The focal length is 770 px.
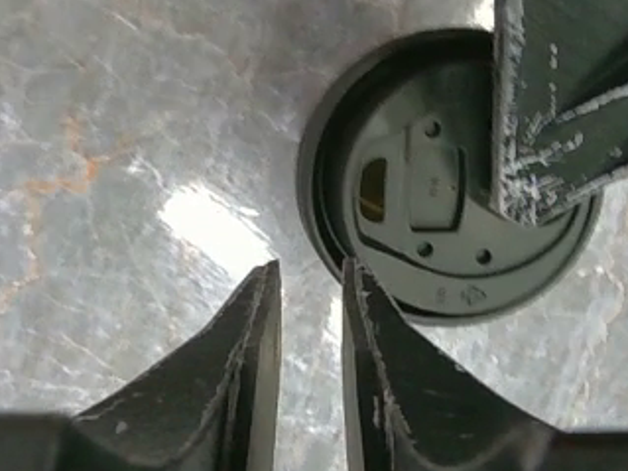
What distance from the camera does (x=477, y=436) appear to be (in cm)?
7.1

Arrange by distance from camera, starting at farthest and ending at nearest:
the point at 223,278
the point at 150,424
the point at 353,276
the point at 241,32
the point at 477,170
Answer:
1. the point at 223,278
2. the point at 241,32
3. the point at 477,170
4. the point at 353,276
5. the point at 150,424

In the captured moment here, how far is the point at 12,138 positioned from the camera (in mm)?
307

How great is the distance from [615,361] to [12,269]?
10.30 inches

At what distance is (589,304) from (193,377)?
0.278 metres

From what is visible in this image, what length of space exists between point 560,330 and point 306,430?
11.9 cm

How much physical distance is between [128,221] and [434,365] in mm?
241

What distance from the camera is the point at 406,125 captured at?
0.205 metres

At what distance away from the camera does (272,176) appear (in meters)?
0.314

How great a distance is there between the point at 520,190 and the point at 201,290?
0.173m

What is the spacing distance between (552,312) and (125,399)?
279 mm

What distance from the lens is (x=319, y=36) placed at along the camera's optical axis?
0.984 feet

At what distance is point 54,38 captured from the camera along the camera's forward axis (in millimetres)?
296

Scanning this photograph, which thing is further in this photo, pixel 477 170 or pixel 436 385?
pixel 477 170

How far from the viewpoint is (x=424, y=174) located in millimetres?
209

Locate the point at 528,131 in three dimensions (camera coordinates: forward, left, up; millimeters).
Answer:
(173, -49, 24)

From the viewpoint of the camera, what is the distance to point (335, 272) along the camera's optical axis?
0.225 metres

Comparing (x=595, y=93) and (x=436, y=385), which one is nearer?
(x=436, y=385)

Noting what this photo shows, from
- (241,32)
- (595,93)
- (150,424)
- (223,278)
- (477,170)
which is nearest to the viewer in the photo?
(150,424)

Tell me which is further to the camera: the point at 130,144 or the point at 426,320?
the point at 130,144

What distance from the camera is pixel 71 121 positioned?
305 mm

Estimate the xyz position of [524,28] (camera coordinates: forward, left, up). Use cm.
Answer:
(15.1, -4.2, 4.1)

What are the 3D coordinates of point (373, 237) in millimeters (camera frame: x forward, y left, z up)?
(212, -16, 0)
